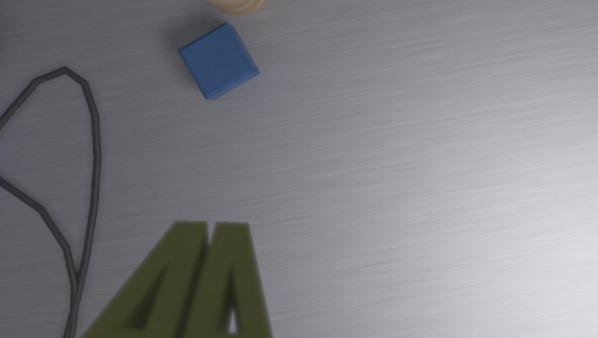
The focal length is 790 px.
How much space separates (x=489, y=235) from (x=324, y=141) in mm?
88

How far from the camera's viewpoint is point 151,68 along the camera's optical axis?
0.37m

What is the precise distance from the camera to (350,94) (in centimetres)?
36.1

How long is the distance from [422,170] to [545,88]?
67mm

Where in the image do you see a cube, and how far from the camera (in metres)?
(218, 62), 0.340 metres

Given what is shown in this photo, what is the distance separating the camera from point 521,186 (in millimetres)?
360

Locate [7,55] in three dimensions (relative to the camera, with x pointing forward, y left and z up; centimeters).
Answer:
(37.0, 13.4, 5.2)

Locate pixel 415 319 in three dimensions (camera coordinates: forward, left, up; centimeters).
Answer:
(36.8, -5.4, -7.0)

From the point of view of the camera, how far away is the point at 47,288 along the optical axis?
37.9 cm

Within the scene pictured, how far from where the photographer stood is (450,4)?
0.35 meters

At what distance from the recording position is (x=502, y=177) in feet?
1.18

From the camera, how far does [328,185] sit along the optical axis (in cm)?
36.6

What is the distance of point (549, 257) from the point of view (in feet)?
1.19
